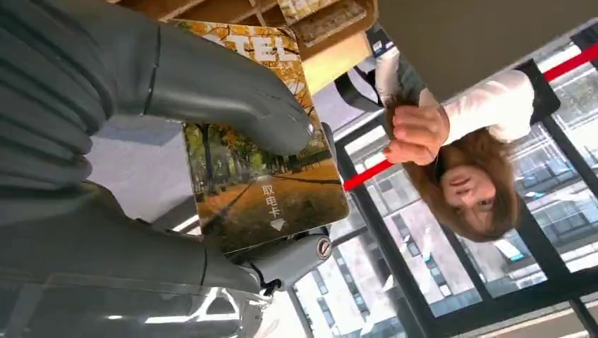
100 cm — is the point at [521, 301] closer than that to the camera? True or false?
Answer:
False.
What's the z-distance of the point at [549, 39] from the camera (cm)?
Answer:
23.7
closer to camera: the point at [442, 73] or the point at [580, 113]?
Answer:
point at [442, 73]
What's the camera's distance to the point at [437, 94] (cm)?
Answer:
27.0
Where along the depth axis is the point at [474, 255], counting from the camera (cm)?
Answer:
291.4
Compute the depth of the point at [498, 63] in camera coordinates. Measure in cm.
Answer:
25.0
